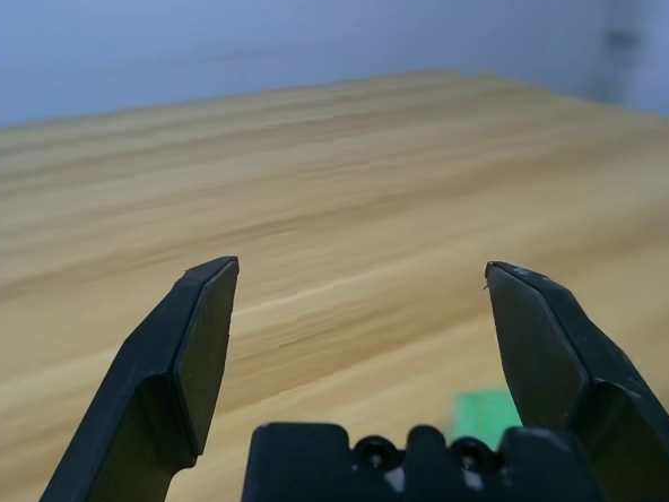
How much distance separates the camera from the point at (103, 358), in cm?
28.6 centimeters.
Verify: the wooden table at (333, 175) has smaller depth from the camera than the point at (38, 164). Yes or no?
Yes
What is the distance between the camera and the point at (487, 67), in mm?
About 1125 millimeters.
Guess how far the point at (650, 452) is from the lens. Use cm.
About 6.7 centimeters.
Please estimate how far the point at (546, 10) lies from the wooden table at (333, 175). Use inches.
Best guess: 37.2 inches.
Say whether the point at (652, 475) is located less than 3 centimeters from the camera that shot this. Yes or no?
No
